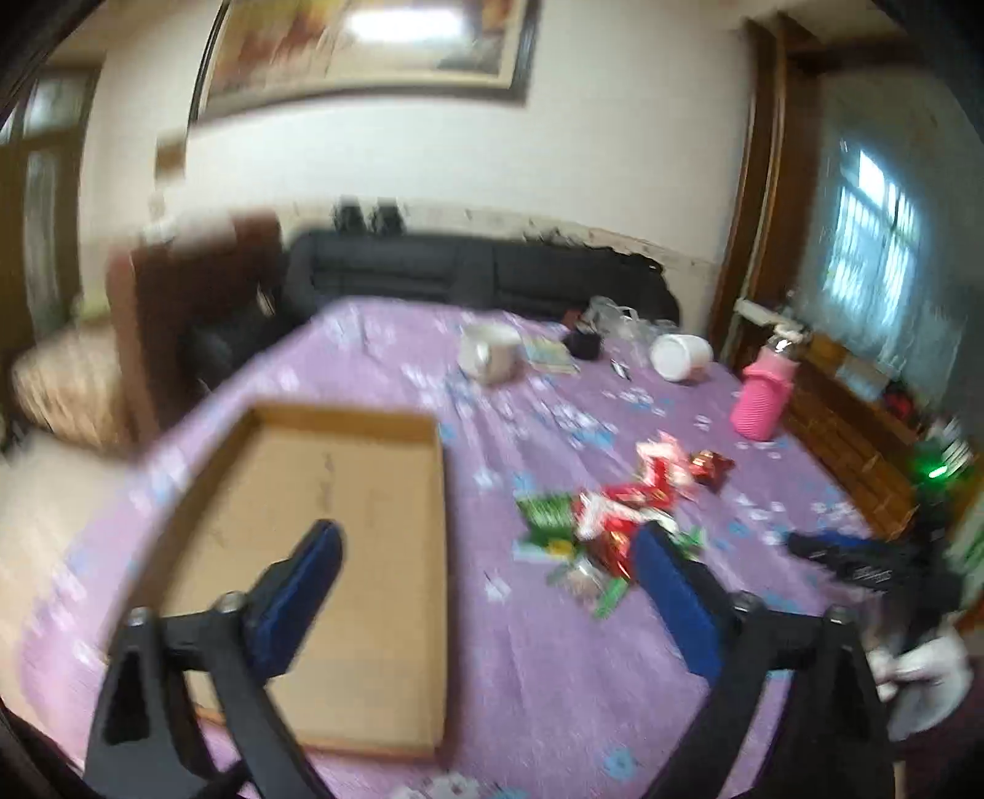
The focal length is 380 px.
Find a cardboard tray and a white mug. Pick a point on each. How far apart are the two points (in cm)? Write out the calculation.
Cardboard tray: at (363, 686), depth ≈ 17.0 cm
White mug: at (490, 348), depth ≈ 47.3 cm
Offset in the image plane ≈ 25.3 cm
Depth offset = 47.3 − 17.0 = 30.3 cm
Distance = √(offset in the image plane² + depth offset²) = √(25.3² + 30.3²) = 39.5 cm
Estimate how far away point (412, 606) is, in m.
0.23
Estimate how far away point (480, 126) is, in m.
1.34
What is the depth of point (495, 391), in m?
0.50
